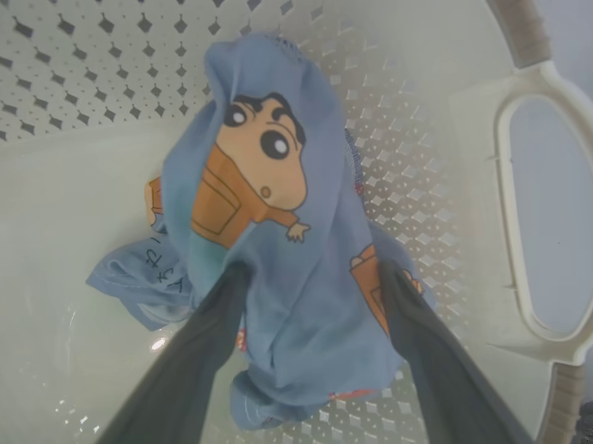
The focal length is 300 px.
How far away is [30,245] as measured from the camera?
0.555 feet

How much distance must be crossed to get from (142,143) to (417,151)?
151 millimetres

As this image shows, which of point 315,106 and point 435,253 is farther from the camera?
point 435,253

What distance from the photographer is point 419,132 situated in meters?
0.14

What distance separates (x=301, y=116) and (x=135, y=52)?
7.8 cm

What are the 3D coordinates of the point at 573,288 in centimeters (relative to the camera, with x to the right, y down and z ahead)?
(35.4, 8.5, 34.9)

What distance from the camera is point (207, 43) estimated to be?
12.6 centimetres

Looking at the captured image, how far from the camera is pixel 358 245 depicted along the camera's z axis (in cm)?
9.9

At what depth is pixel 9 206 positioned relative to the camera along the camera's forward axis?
0.17 meters

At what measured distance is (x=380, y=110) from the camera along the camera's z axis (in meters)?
0.15

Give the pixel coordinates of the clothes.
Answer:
(272, 184)

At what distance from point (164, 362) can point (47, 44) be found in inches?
4.60

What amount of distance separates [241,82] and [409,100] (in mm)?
77

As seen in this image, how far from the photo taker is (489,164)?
116mm

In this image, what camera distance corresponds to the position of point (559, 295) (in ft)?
1.11

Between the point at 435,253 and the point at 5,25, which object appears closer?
the point at 5,25

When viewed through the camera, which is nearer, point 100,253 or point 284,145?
point 284,145

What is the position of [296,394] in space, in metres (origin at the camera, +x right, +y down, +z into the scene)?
(0.000, 0.071, 0.120)
